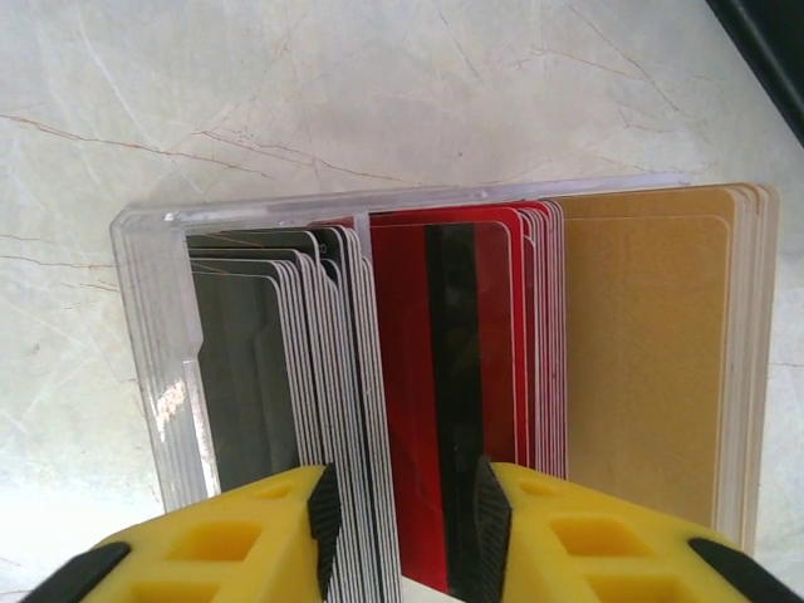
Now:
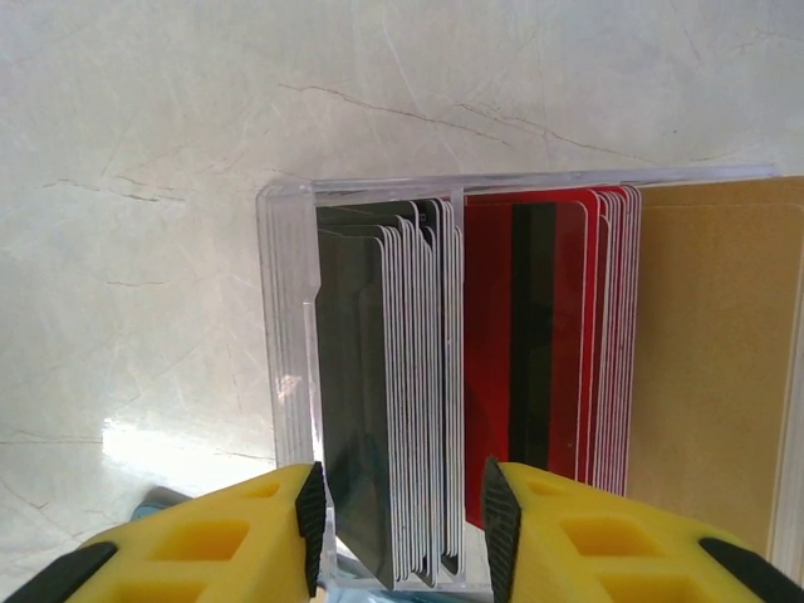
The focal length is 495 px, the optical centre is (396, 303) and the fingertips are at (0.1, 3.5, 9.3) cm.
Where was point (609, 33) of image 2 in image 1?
[375, 46]
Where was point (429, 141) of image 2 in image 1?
[166, 178]
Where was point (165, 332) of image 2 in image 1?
out of view
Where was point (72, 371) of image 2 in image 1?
out of view
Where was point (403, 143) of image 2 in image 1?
[133, 183]
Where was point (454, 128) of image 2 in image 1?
[198, 161]
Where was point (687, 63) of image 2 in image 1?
[465, 80]
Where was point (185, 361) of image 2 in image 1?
out of view
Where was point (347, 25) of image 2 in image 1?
[28, 32]
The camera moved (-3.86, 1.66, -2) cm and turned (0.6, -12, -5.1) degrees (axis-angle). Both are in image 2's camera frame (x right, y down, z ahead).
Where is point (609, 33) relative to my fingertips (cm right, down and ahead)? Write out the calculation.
In image 1: (375, 46)
Lens distortion: small
Corrected for the turn = (375, 46) rotated by (-0.6, 12, 5.1) degrees = (502, 52)
Parallax in x = 502 - 609 = -107 px
Pixels from centre = 502 - 396 = 106 px
Depth = (focal length * move right - pixels from centre * move ahead) / parallax = (495 * (-3.86) - 106 * (-2)) / (-107) = (-1910.7 - (-212)) / (-107) = -1698.7 / (-107) = 15.9 cm
Right of the camera: about 7.0 cm
Down from the camera: about -8.8 cm
From the fingertips = (right, down, depth) - fingertips = (7.0, -8.8, 15.9) - (0.1, 3.5, 9.3) = (6.9, -12.3, 6.6) cm
Would closing now pinch that exact spot? no
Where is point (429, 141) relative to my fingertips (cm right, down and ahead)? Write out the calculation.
In image 1: (166, 178)
Lens distortion: small
Corrected for the turn = (166, 178) rotated by (-0.6, 12, 5.1) degrees = (293, 178)
Parallax in x = 293 - 429 = -136 px
Pixels from centre = 293 - 396 = -103 px
Depth = (focal length * move right - pixels from centre * move ahead) / parallax = (495 * (-3.86) - (-103) * (-2)) / (-136) = (-1910.7 - 206) / (-136) = -2116.7 / (-136) = 15.6 cm
Right of the camera = (x - centre x) * depth / focal length = (429 - 396) * 15.6 / 495 = 1.0 cm
Down from the camera = (y - centre y) * depth / focal length = (141 - 303) * 15.6 / 495 = -5.1 cm
From the fingertips = (right, down, depth) - fingertips = (1.0, -5.1, 15.6) - (0.1, 3.5, 9.3) = (0.9, -8.6, 6.3) cm
Would closing now pinch that exact spot? no
